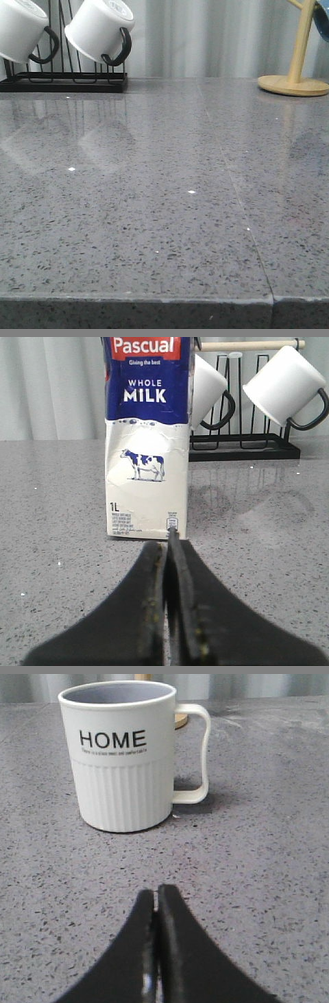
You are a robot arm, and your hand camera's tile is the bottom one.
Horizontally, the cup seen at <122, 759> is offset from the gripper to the left.
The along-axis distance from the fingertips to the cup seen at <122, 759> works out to 16 cm.
